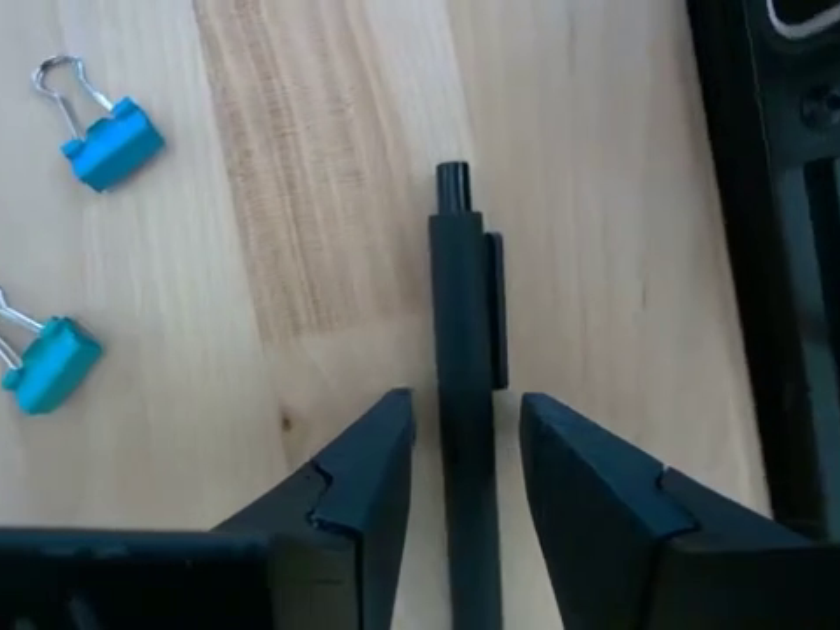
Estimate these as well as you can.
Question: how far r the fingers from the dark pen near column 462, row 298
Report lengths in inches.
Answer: about 1.2 inches

